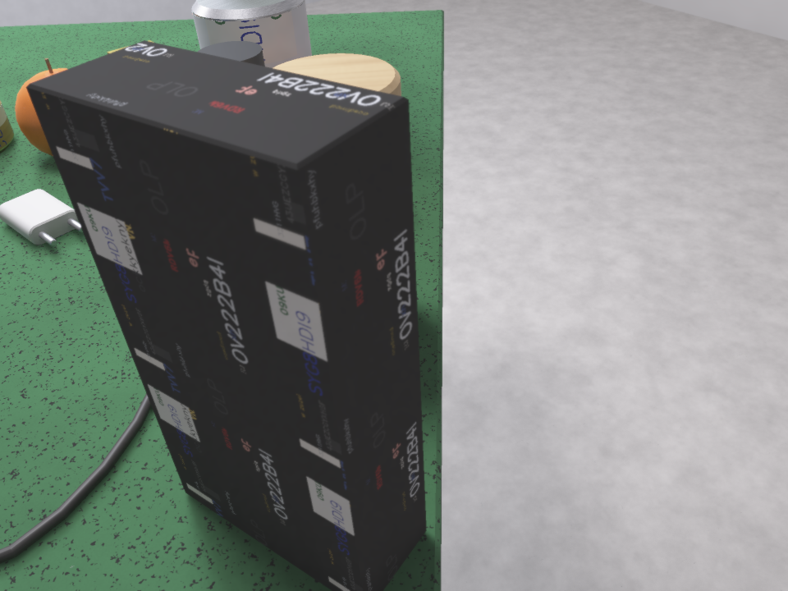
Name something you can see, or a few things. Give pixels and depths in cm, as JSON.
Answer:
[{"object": "box", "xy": [260, 290], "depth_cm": 16.0}]

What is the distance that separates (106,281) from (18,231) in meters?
0.270

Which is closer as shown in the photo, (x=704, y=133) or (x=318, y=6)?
(x=704, y=133)

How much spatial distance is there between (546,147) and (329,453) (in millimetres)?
2000

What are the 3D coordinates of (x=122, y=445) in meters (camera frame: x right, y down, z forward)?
(-0.115, 0.063, 0.291)

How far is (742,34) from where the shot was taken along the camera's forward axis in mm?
2742

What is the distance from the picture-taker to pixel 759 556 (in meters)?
1.006

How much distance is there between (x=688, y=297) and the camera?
1.478 m

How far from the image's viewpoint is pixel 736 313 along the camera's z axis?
4.684 ft

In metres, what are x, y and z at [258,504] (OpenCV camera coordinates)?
(-0.046, 0.071, 0.235)

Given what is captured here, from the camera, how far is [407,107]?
153 mm

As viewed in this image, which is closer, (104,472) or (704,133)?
(104,472)

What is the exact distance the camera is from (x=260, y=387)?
18.7 centimetres

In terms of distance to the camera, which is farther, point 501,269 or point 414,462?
point 501,269

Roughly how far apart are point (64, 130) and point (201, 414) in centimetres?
9.6

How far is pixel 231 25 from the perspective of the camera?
1.252ft

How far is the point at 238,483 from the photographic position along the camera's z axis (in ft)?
0.772

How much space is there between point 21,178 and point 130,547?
0.348m
